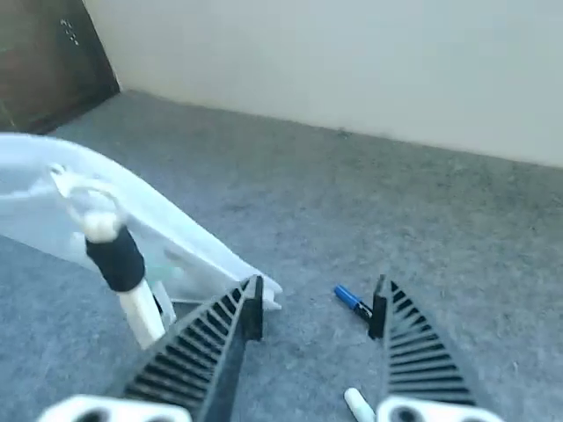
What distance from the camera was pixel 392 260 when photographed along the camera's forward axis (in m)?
0.36

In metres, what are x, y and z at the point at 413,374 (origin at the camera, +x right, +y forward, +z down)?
(0.026, 0.087, 0.035)

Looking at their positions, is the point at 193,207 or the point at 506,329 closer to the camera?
the point at 506,329

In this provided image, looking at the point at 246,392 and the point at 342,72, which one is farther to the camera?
the point at 342,72

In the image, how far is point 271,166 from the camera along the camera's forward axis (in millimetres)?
502

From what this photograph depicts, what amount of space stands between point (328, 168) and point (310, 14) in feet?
0.60

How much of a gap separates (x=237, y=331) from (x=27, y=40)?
0.72 metres

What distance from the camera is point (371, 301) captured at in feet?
1.08

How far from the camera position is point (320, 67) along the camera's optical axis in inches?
20.17

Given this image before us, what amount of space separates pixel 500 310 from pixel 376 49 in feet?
1.03

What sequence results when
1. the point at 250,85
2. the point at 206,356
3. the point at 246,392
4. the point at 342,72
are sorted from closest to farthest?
the point at 206,356, the point at 246,392, the point at 342,72, the point at 250,85

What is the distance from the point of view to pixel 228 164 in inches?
20.29

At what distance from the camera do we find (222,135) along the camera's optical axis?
57.7cm

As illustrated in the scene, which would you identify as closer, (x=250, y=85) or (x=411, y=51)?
(x=411, y=51)

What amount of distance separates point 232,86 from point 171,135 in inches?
4.70

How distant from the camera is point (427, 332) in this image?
0.10 meters

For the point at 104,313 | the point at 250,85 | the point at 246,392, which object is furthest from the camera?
the point at 250,85

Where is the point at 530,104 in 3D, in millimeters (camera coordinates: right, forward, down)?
(250, 417, -113)

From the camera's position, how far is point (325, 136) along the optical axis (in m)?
0.54

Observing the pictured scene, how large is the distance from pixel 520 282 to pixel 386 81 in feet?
0.91

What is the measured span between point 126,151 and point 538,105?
0.52 meters

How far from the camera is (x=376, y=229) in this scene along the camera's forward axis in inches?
15.43

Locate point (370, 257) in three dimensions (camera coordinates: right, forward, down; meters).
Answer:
(0.072, 0.365, 0.042)
